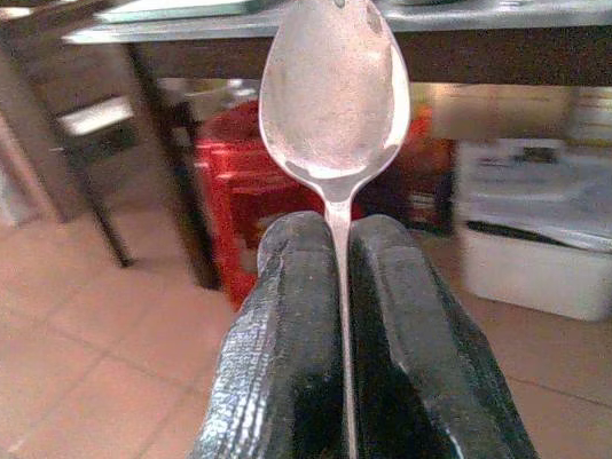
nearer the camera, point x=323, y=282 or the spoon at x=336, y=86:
point x=323, y=282
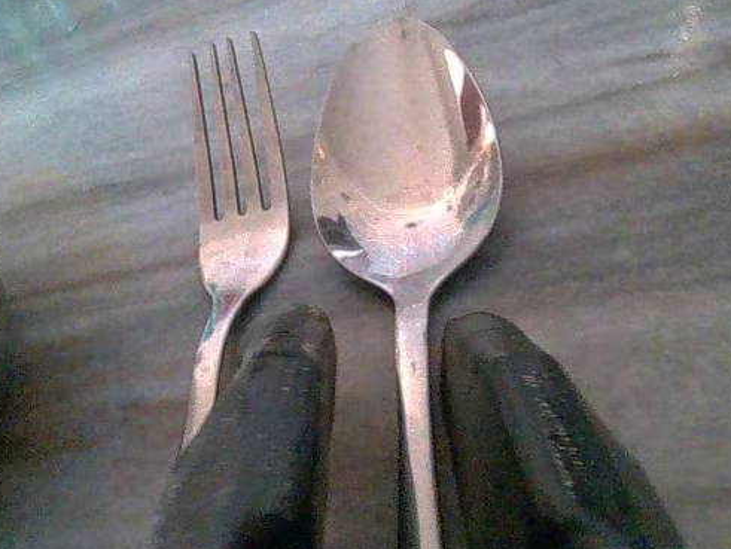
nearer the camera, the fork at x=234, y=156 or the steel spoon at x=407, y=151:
the steel spoon
